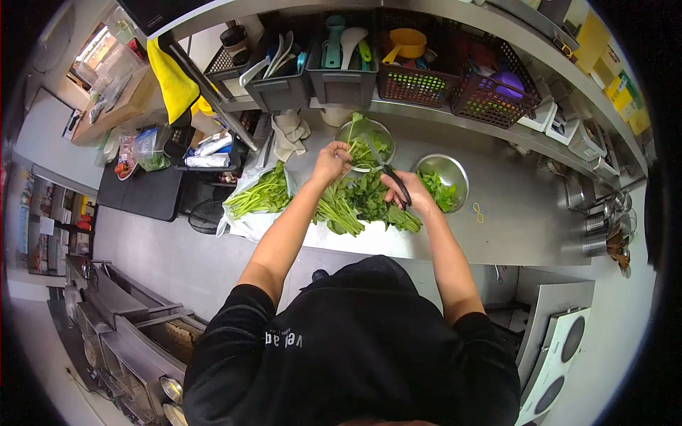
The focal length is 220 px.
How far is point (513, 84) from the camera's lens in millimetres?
273

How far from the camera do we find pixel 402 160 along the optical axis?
70.8 centimetres

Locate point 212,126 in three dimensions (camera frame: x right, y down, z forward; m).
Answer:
(-0.561, -0.425, 0.859)

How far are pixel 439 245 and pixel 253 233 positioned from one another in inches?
19.62

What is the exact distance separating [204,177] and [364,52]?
3.308 feet

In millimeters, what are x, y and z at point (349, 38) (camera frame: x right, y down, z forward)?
(46, -426, 391)

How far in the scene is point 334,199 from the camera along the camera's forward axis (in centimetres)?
65.6

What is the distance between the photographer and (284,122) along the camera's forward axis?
710mm

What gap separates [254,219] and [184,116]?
15.17 inches

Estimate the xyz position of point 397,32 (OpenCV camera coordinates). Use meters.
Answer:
(0.157, -0.431, 0.356)

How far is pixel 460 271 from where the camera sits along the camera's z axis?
1.192ft

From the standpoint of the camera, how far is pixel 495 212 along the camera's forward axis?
710 mm

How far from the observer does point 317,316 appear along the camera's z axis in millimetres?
263

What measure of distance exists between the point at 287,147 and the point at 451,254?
59.1 cm

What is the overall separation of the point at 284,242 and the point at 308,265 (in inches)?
42.78

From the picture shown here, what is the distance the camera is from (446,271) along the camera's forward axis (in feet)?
1.228

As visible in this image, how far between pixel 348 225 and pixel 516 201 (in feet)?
2.497

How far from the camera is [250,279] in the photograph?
0.323m
